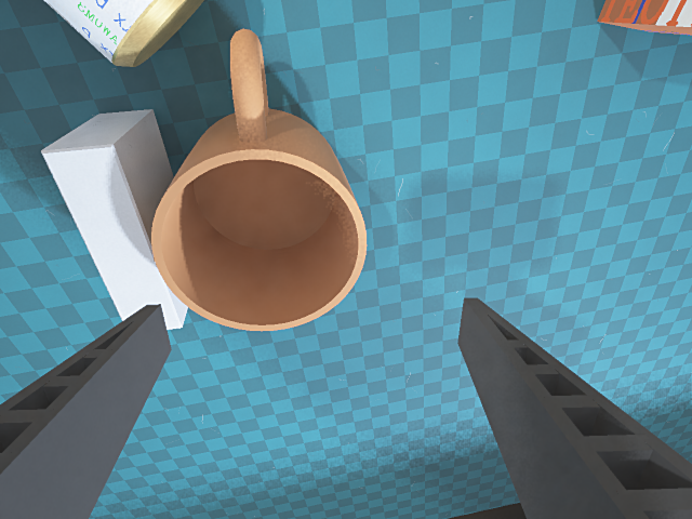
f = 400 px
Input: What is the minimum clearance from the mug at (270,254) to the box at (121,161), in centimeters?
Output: about 0.4 cm
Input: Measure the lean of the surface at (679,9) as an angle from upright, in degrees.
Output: about 0 deg
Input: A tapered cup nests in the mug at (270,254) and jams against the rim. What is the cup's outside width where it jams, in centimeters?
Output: about 7.3 cm
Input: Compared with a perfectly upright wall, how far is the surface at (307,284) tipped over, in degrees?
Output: about 0 deg
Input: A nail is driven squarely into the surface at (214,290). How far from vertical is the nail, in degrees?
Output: about 90 deg
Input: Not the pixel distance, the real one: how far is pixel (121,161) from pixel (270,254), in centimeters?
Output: about 9.3 cm
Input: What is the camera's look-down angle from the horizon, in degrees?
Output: about 56 deg
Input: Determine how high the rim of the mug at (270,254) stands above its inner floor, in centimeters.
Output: about 6.2 cm
